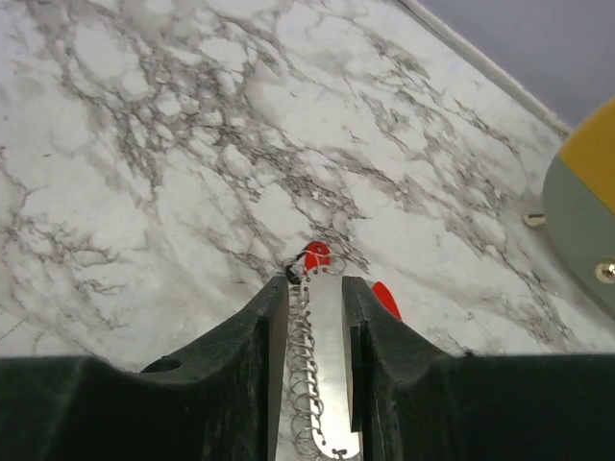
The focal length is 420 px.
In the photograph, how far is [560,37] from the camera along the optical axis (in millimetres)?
468

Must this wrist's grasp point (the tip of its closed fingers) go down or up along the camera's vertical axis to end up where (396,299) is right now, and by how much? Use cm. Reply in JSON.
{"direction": "down", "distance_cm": 4.3}

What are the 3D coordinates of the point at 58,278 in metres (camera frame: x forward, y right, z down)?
(0.337, -0.195, 0.037)

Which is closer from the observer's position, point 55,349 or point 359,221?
point 55,349

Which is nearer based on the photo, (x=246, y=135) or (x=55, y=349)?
(x=55, y=349)

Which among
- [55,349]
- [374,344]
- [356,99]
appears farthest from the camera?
[356,99]

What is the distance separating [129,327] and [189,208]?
4.43 inches

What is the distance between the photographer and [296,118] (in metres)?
0.45

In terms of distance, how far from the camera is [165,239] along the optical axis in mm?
364

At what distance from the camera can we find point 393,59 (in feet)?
1.68

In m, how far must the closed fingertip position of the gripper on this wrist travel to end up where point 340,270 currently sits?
0.23

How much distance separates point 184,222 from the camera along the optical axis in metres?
0.37

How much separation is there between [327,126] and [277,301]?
0.35m

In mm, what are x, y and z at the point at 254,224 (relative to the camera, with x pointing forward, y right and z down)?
(384, -48, -6)

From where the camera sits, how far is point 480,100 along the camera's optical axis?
50.6cm

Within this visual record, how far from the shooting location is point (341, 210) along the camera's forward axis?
0.41 m

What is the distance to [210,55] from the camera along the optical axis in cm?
46.4

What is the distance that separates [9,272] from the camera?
0.33 m

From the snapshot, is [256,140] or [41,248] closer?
[41,248]

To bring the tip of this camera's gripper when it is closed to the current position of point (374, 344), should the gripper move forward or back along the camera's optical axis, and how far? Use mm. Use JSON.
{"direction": "back", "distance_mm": 64}

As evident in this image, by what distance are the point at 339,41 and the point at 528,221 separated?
0.31 meters

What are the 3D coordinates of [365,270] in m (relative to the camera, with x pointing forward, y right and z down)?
(0.381, 0.054, 0.037)

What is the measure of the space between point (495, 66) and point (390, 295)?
0.37 meters

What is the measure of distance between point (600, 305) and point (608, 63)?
27.4 cm

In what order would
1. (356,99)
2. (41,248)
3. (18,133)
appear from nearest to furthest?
(41,248) < (18,133) < (356,99)

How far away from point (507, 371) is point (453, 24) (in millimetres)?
629

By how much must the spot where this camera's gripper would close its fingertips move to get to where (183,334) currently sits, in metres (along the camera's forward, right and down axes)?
(0.183, -0.100, 0.062)
